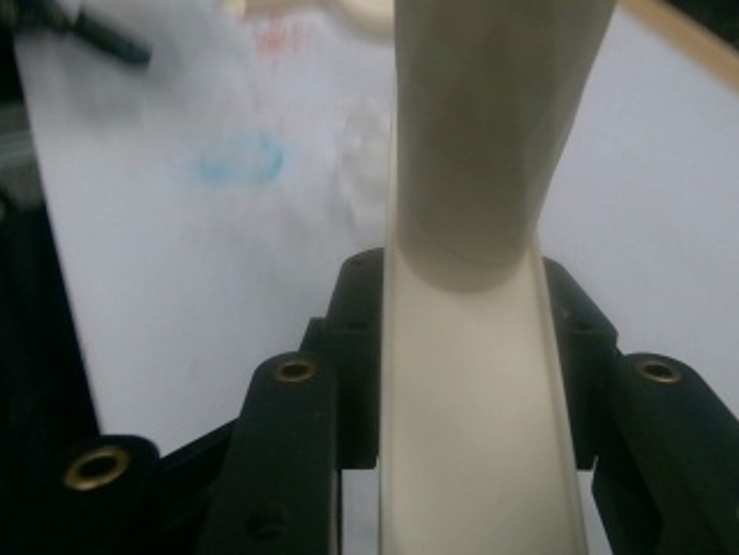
* **the point at column 460, row 248 camera depth:** 8.4cm
* **the point at column 345, row 435 camera depth:** 7.7cm
* **the point at column 377, row 137 camera depth:** 33.8cm
* **the point at column 91, row 465 camera depth:** 6.3cm
* **the point at column 10, row 438 camera depth:** 26.1cm
* **the point at column 557, row 447 camera depth:** 6.9cm
